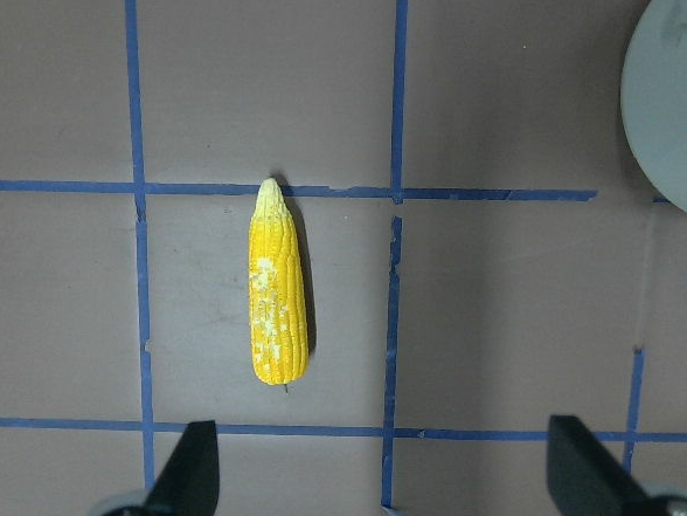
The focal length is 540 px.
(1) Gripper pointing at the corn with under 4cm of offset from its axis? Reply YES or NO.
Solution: NO
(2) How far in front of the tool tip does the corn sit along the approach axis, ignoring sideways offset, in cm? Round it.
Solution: 31cm
